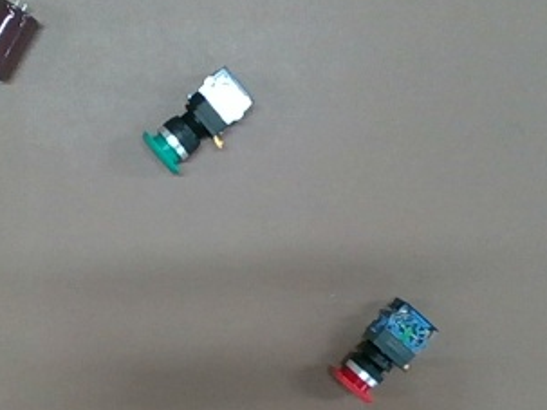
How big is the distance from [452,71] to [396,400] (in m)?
0.256

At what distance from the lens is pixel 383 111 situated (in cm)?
54.1

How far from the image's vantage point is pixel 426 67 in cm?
54.2

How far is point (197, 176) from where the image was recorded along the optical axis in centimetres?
53.1

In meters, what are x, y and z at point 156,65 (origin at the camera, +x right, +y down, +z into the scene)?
(-0.088, -0.102, 0.520)

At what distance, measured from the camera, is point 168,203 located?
0.530m

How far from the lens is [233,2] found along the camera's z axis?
0.523m

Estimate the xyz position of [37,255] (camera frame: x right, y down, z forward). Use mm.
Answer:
(-183, 39, 522)

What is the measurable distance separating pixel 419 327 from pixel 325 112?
0.573 ft

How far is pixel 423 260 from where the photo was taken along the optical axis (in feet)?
1.821

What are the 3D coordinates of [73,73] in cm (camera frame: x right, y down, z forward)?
(-14.9, -9.8, 51.4)

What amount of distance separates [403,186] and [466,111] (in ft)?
0.235

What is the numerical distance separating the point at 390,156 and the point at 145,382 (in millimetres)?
258

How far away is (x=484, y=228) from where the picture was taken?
21.95 inches

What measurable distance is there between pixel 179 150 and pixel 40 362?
0.202 meters

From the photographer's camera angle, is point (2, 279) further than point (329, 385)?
No

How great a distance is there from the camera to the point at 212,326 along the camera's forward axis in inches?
21.34

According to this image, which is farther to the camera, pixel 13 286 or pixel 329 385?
pixel 329 385

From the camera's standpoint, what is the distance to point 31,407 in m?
0.532

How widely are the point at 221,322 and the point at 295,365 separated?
0.069 metres
